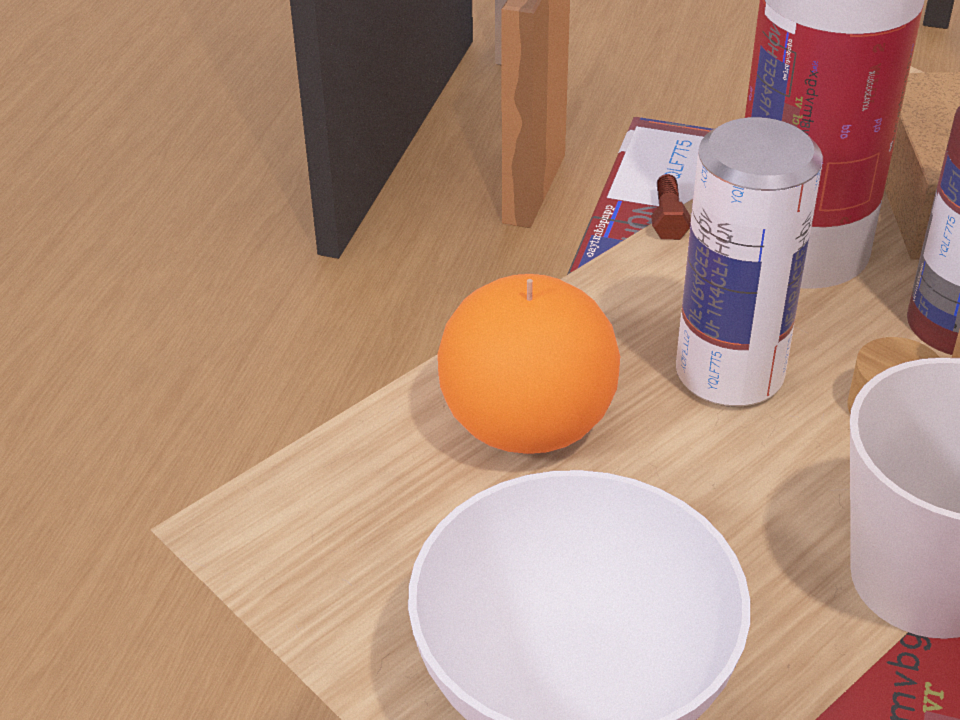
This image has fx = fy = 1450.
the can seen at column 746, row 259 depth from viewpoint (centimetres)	63.4
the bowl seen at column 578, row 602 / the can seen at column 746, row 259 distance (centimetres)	16.6
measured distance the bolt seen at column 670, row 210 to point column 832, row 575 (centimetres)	24.4
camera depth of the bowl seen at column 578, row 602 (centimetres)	60.4
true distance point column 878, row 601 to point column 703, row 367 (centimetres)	14.2
